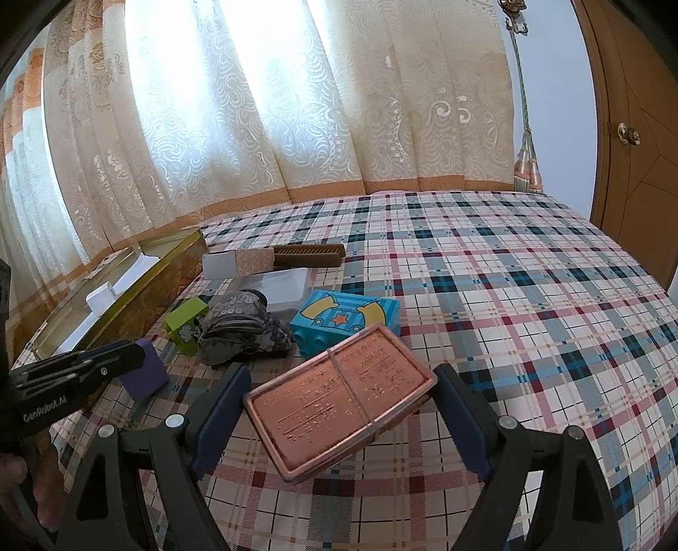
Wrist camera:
Question: what's the real distance the surface at (342, 218) to the surface at (462, 446)
1. 36.4 centimetres
2. 75.5 centimetres
3. 8.5 centimetres
4. 17.6 centimetres
Answer: 1

Question: The surface at (218, 322) and the surface at (279, 107): which one is nearer to the camera?
1. the surface at (218, 322)
2. the surface at (279, 107)
Answer: 1

Question: Which one is closer up, the surface at (462, 446) or the surface at (518, 463)?
1. the surface at (518, 463)
2. the surface at (462, 446)
Answer: 1

Question: At what distance from the camera does the surface at (378, 409) appear?
1. 4.2 centimetres
2. 9.1 centimetres
Answer: 2

Question: How much is the distance from the surface at (279, 107) to the surface at (518, 463)?
1. 51.9 centimetres
2. 72.8 centimetres
3. 37.0 centimetres
Answer: 1

Question: How far is the surface at (258, 114) from where the picture was taken?
1. 28.5 centimetres
2. 19.8 centimetres
3. 41.0 centimetres
4. 13.8 centimetres
Answer: 3

Question: What is the distance between the camera and the surface at (342, 218)?
1. 40.2 centimetres
2. 87.8 centimetres
3. 191.9 centimetres
4. 419.0 centimetres
Answer: 1

